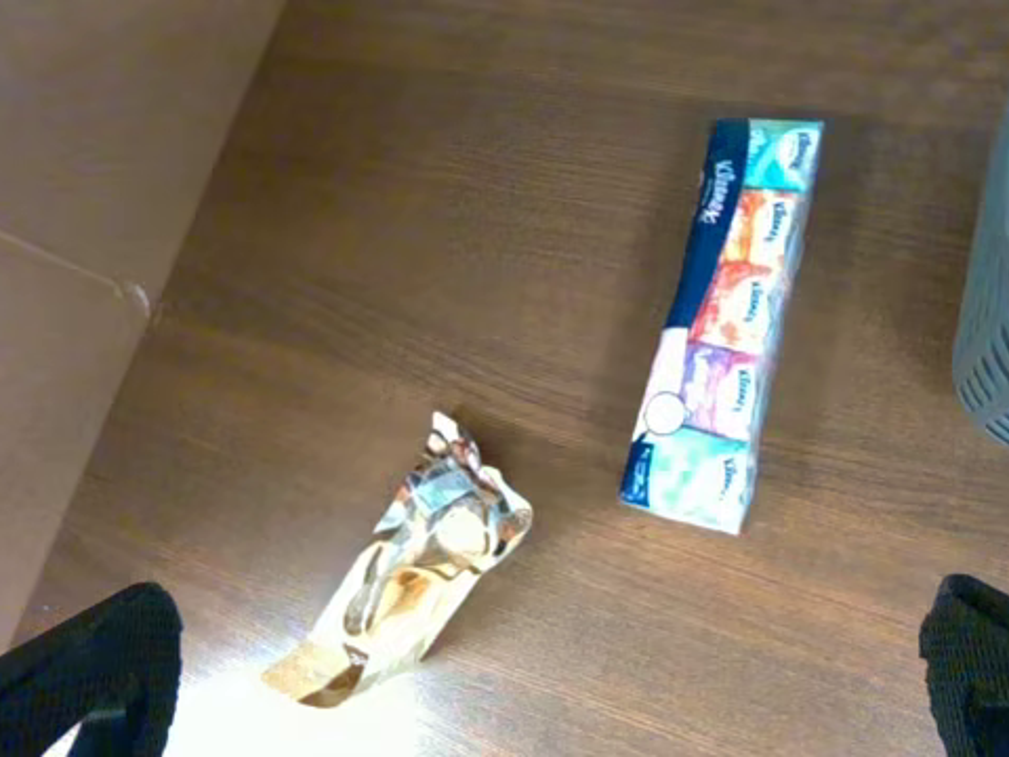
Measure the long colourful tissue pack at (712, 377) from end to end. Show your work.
True span ≈ 26.7 cm
Edge pixels: (679, 521), (774, 119)
Span in pixels = √((774 − 679)² + (521 − 119)²) = 413 px
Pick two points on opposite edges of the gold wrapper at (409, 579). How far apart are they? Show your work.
True span ≈ 17.8 cm
Edge pixels: (327, 705), (484, 466)
Span in pixels = √((484 − 327)² + (705 − 466)²) = 286 px
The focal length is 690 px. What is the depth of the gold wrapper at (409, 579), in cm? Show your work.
Distance = focal length × true span / span in pixels = 690 × 17.8 / 286 = 42.9 cm
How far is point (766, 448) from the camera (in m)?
0.46
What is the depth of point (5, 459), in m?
0.54
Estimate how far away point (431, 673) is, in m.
0.47
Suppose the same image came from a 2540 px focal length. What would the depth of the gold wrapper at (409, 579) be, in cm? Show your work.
Distance = focal length × true span / span in pixels = 2540 × 17.8 / 286 = 158.1 cm
